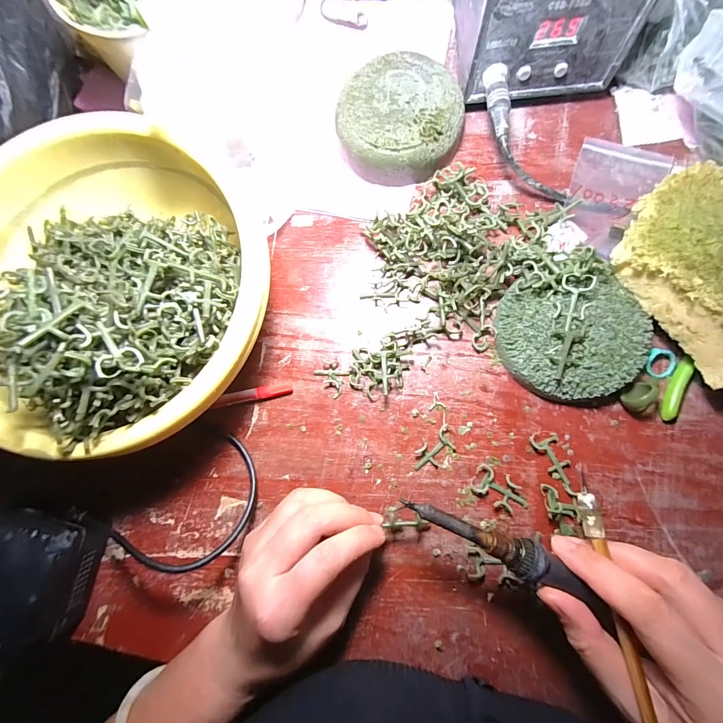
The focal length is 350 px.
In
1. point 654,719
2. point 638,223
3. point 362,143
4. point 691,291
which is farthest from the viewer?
point 362,143

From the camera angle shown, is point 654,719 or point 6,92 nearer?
point 654,719

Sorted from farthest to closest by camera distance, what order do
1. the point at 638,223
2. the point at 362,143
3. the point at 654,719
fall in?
the point at 362,143, the point at 638,223, the point at 654,719

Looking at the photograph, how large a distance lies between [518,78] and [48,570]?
50.0 centimetres

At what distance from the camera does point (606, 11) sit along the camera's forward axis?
0.777 feet

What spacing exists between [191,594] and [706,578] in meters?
0.376

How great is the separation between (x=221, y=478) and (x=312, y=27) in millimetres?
422

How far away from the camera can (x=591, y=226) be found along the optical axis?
28.8 centimetres

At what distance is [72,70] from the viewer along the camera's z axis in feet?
1.008

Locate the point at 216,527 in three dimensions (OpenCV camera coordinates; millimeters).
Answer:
(-116, 132, 278)

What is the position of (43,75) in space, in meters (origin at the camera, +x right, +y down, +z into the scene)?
(-0.251, -0.226, 0.270)

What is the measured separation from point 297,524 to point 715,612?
0.694 feet

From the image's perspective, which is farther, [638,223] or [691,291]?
[638,223]

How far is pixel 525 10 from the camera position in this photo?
235mm

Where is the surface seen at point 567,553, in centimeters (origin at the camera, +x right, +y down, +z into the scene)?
(11.7, 10.9, 20.1)

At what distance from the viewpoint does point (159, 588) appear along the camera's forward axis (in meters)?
0.272

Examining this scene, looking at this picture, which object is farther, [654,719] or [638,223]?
[638,223]

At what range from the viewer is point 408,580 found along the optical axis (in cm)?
26.2

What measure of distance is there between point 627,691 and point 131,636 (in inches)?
12.99

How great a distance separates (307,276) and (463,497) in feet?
0.723

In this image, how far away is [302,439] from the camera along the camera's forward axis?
28.3 centimetres

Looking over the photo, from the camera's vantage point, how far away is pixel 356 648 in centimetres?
25.7

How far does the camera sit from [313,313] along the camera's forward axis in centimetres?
29.8
